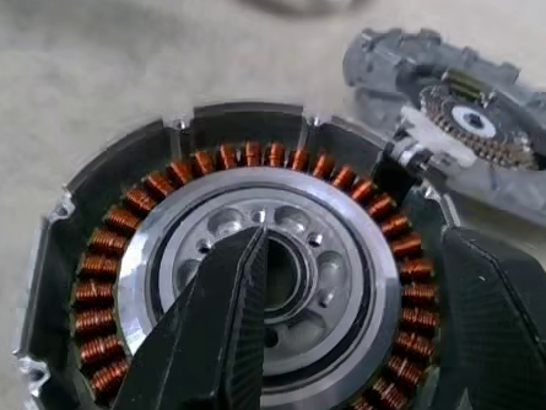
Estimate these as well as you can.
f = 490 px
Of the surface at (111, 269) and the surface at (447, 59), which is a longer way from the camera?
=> the surface at (447, 59)
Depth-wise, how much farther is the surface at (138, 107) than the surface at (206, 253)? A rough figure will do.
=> 0.06 m
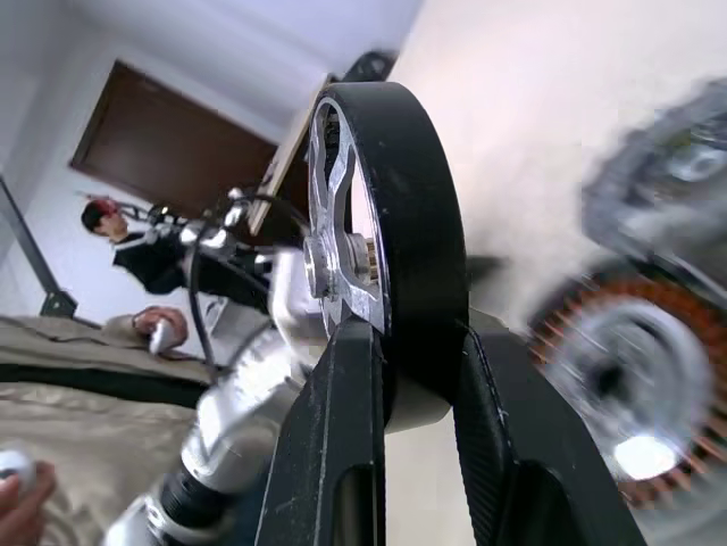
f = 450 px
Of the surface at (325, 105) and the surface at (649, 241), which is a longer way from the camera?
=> the surface at (649, 241)
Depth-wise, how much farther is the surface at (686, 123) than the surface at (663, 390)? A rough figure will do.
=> 0.04 m
